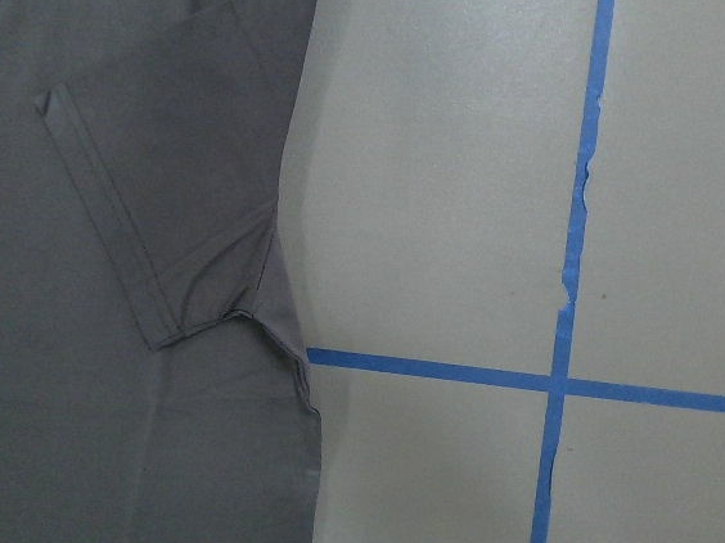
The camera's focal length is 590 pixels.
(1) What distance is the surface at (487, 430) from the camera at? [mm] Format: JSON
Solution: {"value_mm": 363}
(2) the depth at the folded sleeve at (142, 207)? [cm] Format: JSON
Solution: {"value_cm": 36.6}
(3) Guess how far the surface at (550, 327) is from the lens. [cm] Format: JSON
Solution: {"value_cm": 36.0}
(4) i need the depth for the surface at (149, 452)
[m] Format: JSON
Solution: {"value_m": 0.368}
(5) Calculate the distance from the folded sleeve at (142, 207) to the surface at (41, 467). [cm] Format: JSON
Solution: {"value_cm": 17.5}
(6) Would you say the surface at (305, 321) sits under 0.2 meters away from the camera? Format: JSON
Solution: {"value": false}
